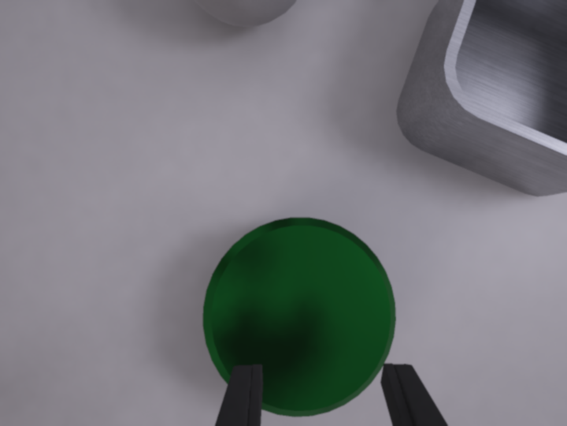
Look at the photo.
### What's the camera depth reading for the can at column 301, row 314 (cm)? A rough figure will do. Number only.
16

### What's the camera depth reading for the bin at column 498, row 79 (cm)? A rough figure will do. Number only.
21

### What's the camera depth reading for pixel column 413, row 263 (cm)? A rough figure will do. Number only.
20

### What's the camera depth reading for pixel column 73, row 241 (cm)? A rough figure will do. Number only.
18

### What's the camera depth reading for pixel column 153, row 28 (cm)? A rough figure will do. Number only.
20

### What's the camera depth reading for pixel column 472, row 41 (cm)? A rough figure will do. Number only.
21

